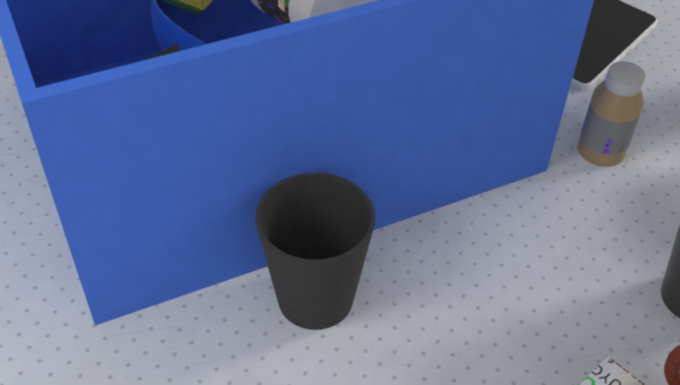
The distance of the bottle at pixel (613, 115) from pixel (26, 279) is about 49.1 centimetres.
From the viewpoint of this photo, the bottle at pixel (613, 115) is 73.5 centimetres away.
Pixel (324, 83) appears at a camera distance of 58.3 centimetres.
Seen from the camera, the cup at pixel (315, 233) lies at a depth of 66.6 centimetres.
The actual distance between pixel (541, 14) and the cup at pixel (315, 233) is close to 22.9 centimetres.
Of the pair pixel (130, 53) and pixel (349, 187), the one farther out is pixel (130, 53).
